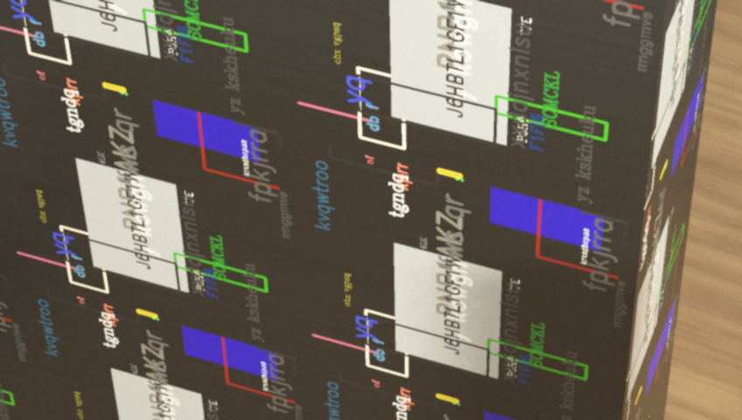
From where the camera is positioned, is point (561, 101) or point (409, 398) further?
point (409, 398)

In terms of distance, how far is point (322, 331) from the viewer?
0.511 meters

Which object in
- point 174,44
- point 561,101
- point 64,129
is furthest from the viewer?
point 64,129

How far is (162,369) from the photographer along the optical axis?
54.5 cm

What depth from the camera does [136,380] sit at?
553mm

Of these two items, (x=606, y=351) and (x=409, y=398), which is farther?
(x=409, y=398)

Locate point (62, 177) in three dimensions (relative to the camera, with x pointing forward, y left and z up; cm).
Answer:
(50.4, 6.9, 0.7)

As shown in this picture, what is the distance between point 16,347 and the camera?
562 millimetres

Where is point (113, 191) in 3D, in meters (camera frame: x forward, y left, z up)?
(0.501, 0.057, 0.004)

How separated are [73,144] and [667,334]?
14.8 centimetres

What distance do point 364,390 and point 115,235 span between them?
6.7 centimetres

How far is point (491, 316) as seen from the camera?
0.485 m

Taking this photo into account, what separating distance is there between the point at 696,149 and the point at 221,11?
118mm

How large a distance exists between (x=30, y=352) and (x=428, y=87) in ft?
0.538

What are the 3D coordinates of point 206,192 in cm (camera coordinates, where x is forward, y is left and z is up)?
(49.0, 3.6, 0.4)

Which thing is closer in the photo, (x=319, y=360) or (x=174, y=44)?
(x=174, y=44)

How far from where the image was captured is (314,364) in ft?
1.710

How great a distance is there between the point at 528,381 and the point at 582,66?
0.098 meters

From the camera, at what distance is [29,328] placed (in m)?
0.553

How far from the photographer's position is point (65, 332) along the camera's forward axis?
0.549 metres

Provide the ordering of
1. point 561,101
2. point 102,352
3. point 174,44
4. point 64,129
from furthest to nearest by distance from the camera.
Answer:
point 102,352 > point 64,129 > point 174,44 > point 561,101

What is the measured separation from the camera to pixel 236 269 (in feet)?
1.659
